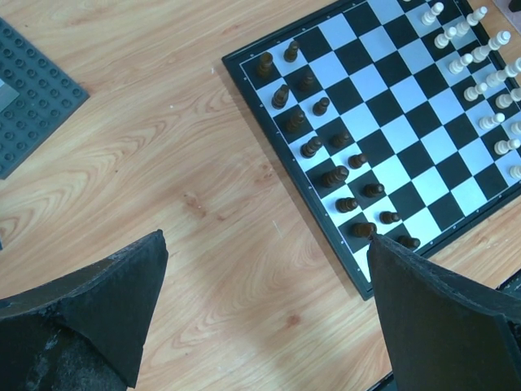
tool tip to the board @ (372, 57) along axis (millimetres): 315
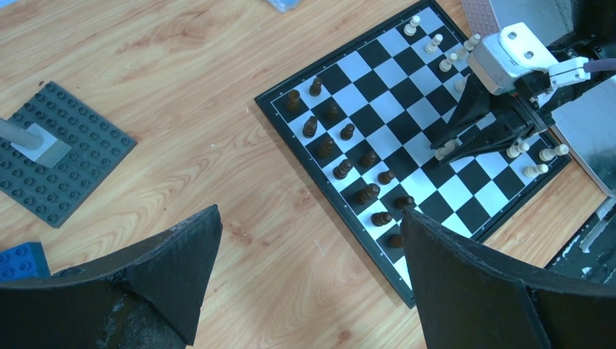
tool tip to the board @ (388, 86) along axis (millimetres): 282
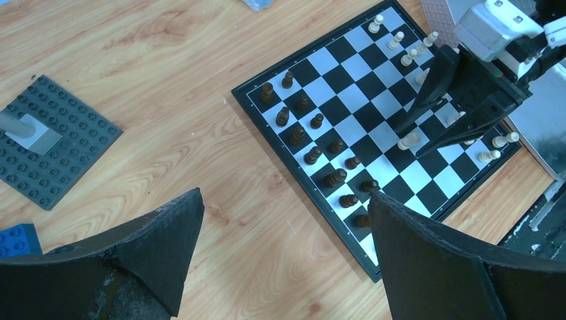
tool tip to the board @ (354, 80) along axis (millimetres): 282
